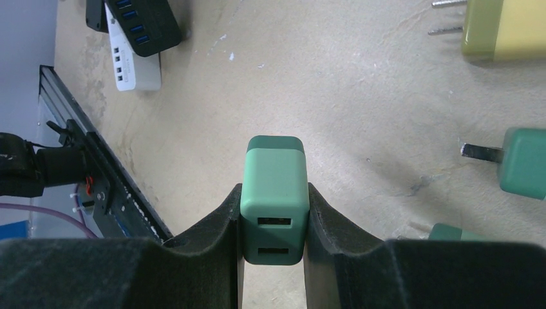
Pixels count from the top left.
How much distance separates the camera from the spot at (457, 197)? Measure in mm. 156
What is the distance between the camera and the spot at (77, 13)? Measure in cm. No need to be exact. 46
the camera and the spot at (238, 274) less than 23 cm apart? Yes.
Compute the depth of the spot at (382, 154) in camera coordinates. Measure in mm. 179
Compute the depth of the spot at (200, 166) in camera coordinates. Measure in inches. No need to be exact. 12
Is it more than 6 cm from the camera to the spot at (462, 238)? Yes.
